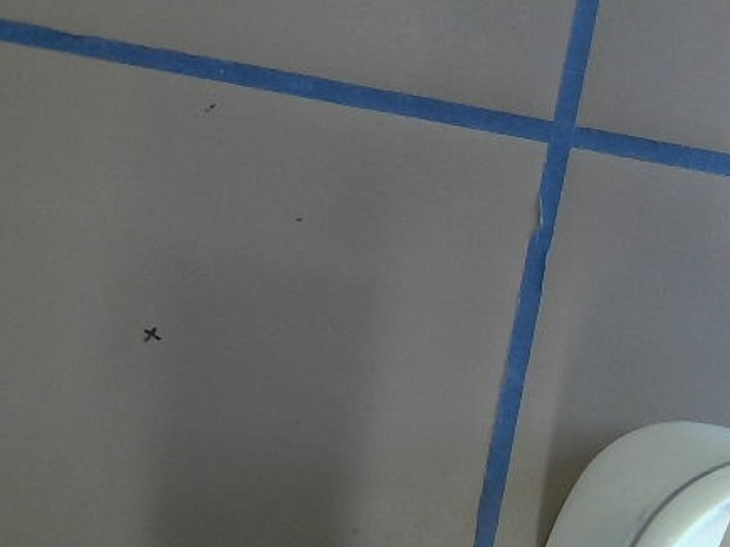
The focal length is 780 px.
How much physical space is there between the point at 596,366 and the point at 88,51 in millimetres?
275

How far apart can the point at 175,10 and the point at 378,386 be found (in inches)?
7.72

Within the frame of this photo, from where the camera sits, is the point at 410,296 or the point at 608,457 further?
the point at 410,296

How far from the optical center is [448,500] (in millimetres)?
353

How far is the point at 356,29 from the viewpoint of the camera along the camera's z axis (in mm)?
365

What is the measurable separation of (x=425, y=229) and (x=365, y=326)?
0.053 meters

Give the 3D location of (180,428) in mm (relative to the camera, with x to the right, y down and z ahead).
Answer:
(-85, 72, 363)

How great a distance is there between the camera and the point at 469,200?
0.358 m

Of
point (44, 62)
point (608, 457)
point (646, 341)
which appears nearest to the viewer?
point (608, 457)

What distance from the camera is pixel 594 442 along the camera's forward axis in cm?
34.9

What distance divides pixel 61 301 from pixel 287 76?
0.147 m

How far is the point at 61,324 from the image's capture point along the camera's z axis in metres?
0.369

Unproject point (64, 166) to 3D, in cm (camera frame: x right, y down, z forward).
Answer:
(-13.7, -4.8, 37.2)

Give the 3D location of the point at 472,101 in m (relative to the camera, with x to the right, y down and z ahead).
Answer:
(0.050, -0.079, 0.359)

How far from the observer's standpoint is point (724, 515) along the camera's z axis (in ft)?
0.705

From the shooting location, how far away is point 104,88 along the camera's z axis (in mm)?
372

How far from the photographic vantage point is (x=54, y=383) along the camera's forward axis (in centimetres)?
36.8

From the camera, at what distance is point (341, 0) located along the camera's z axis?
0.366m

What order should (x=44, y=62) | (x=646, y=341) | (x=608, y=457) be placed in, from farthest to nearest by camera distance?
(x=44, y=62)
(x=646, y=341)
(x=608, y=457)

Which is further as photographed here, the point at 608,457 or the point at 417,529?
the point at 417,529

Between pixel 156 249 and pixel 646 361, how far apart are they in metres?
0.232

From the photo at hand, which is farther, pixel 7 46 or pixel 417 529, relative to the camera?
pixel 7 46
